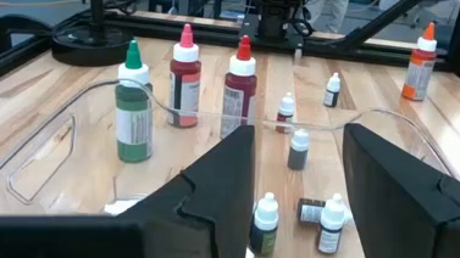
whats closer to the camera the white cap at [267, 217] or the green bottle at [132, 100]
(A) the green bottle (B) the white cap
B
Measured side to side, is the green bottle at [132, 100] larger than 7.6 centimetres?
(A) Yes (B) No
B
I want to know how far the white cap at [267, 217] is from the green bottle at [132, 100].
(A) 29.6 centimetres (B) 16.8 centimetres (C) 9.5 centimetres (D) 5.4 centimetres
B
